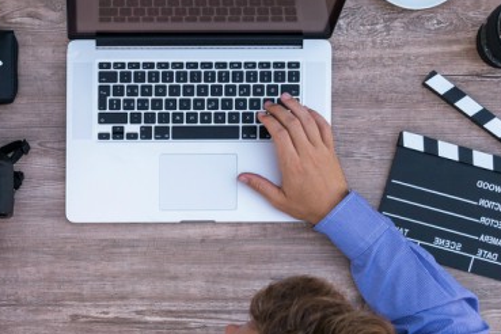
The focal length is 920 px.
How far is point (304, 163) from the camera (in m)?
1.179
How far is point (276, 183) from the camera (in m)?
1.218
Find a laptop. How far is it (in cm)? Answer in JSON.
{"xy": [193, 65], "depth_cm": 121.1}
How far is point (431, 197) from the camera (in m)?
1.237
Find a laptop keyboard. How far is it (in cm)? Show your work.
Pixel: (189, 99)
Opposite edges: (99, 105), (300, 88)
Size in the image = √((300 - 99)² + (105 - 88)²) = 202 px
Physical size ≈ 26.7 cm
Distance from the camera = focal length × physical size / size in the image = 920 × 26.7 / 202 = 121.6 cm
